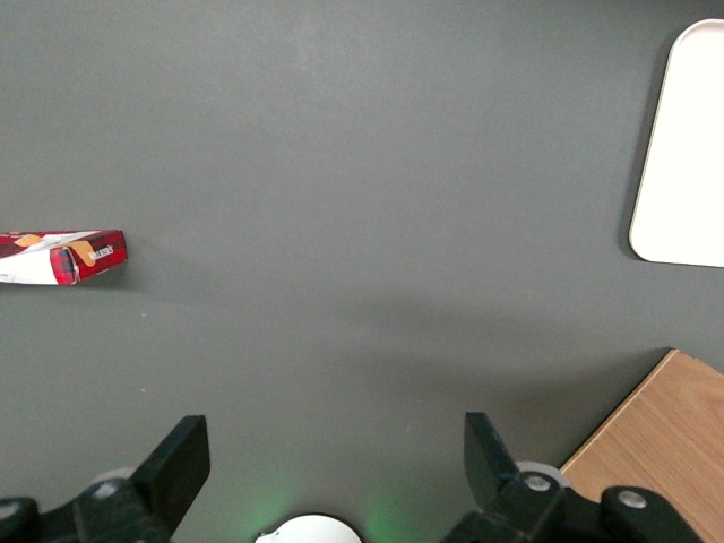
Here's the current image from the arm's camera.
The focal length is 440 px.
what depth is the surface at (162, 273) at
22.2 in.

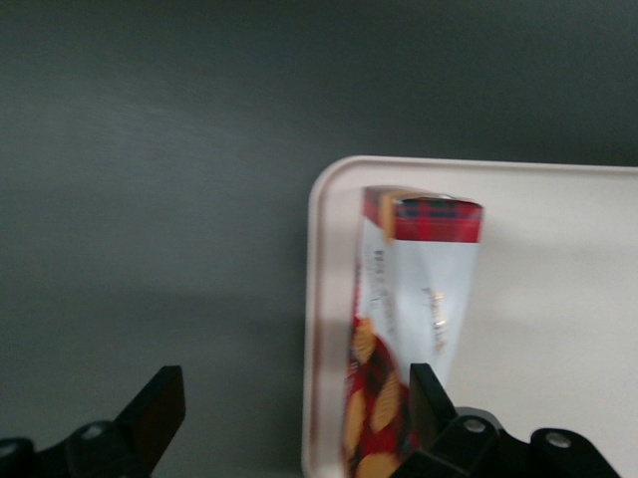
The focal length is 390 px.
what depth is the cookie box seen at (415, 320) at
7.2 in.

